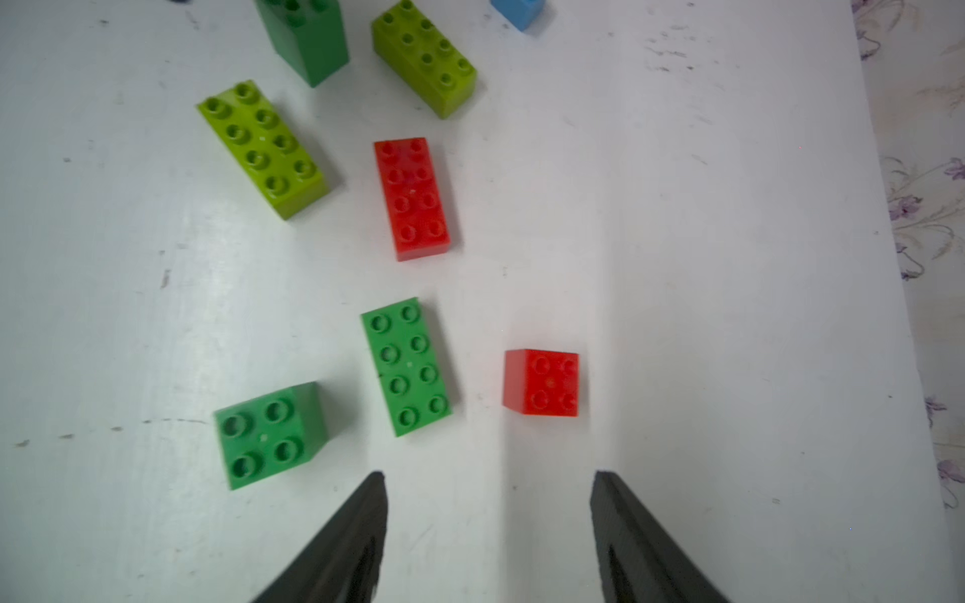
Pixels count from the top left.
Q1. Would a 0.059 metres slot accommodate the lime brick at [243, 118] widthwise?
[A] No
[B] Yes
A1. [B] Yes

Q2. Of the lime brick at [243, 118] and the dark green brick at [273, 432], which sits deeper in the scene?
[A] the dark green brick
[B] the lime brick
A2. [B] the lime brick

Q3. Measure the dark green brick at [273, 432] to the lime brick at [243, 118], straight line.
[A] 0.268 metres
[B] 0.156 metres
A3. [B] 0.156 metres

